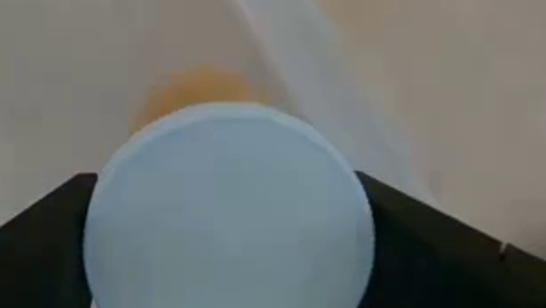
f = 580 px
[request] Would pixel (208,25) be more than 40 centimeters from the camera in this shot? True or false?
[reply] False.
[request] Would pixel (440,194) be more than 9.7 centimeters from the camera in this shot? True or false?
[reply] True.
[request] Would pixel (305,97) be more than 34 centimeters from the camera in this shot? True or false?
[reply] False.
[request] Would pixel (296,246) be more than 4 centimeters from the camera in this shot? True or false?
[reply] True.
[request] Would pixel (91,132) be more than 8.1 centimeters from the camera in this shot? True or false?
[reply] True.
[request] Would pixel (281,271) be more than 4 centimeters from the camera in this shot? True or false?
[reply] True.
